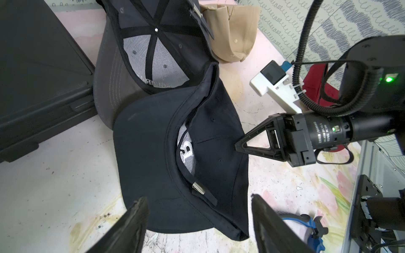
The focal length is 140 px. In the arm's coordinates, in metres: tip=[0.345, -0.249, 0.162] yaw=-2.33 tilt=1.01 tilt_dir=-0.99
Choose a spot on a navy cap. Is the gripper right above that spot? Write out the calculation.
Navy cap: pixel (142, 142)
Going straight down, the gripper lands at: (170, 204)
Error right in the picture ≈ -0.049 m
Error up in the picture ≈ 0.071 m
Picture right, in the arm's axes = (cos(yaw), sin(yaw)) = (cos(-2.33), sin(-2.33)) = (-0.688, -0.725)
Picture up, in the arm's axes = (-sin(yaw), cos(yaw)) = (0.725, -0.688)
Move = error right × picture right + error up × picture up = -0.049 × (-0.688, -0.725) + 0.071 × (0.725, -0.688) = (0.085, -0.013) m
Goal = tip + move = (0.345, -0.249) + (0.085, -0.013) = (0.430, -0.262) m
Length of the move = √(0.085² + (-0.013)²) = 0.086 m
Lined up (within 0.02 m)? 0.086 ≥ 0.02, so no
